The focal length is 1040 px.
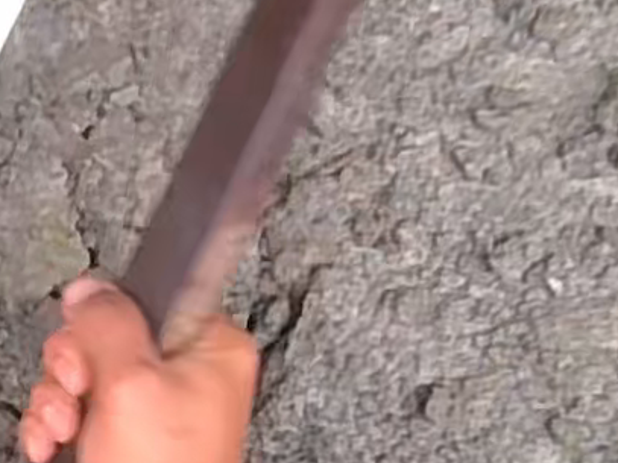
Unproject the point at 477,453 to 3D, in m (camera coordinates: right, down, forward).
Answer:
(0.080, 0.109, 0.519)

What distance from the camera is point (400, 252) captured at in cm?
53.4

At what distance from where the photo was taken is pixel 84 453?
1.178 ft

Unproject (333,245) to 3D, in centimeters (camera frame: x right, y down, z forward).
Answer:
(1.0, 0.7, 52.3)

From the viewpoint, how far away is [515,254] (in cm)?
53.4

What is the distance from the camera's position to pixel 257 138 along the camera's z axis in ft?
1.23

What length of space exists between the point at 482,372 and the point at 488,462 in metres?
0.04

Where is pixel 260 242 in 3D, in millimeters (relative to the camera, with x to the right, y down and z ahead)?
(-26, 6, 518)

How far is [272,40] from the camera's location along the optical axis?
1.244ft

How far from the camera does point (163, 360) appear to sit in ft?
1.23

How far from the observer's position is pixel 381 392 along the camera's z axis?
52.1cm

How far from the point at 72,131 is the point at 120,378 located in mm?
186

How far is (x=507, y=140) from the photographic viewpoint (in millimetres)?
542

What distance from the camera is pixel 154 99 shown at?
519mm

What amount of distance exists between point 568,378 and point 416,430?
7.8 cm
